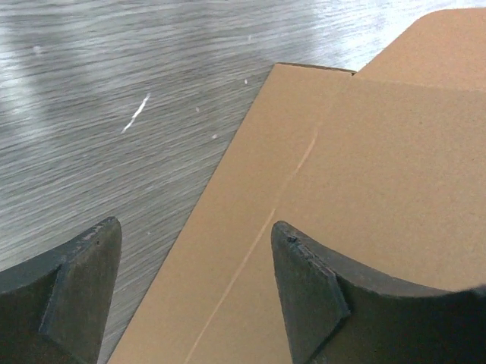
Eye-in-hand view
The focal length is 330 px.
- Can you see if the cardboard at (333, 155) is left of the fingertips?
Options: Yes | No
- No
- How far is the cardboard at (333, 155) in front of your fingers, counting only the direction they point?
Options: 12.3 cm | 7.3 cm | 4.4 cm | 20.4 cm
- 4.4 cm
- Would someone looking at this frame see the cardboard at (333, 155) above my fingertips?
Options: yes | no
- yes
